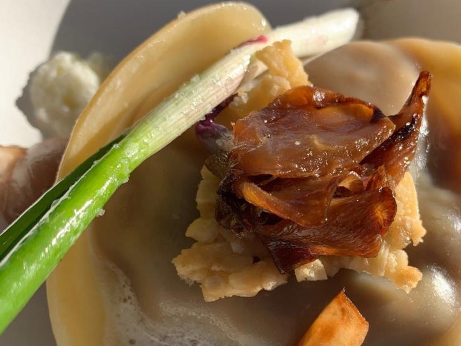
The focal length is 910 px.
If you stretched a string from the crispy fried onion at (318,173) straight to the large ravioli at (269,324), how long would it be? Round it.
approximately 4 centimeters
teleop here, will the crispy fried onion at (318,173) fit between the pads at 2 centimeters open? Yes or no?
no
